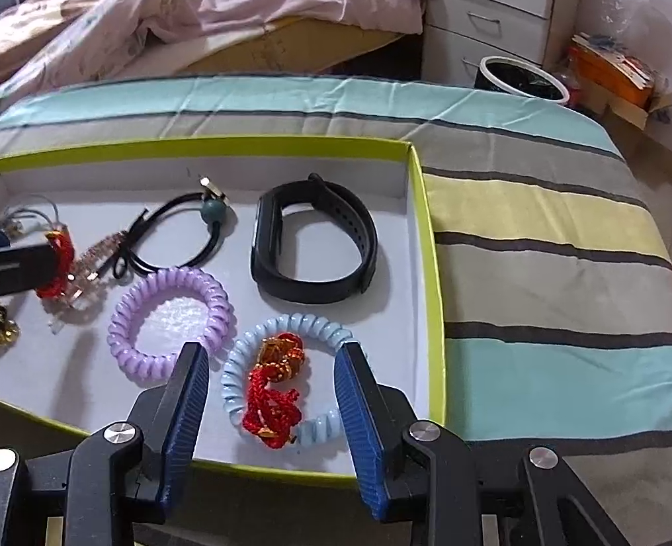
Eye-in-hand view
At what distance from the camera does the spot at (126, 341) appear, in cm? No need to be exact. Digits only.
15
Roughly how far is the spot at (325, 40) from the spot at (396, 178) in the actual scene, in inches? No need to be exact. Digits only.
33
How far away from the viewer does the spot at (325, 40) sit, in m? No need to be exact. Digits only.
0.87
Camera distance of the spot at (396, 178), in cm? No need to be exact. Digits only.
20
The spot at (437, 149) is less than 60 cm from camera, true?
Yep
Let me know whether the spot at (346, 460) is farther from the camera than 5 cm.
Yep
